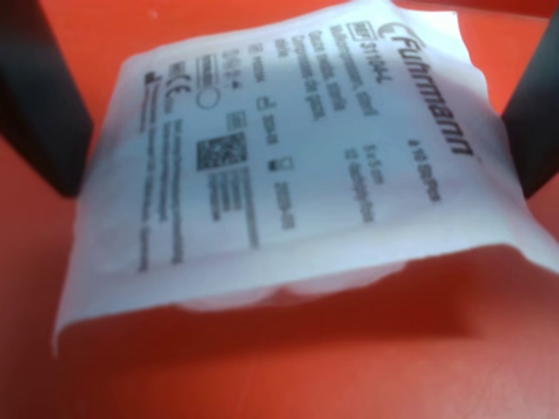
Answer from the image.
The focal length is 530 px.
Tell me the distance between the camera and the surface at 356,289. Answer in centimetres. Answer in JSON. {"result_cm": 10.9}
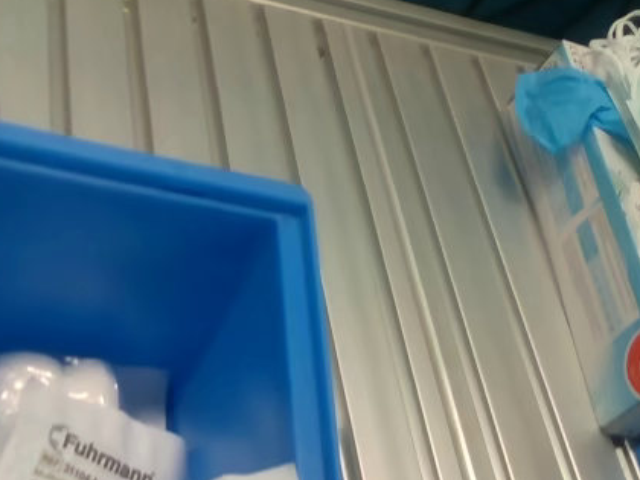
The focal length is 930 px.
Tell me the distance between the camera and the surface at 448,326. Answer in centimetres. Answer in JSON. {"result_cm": 47.8}
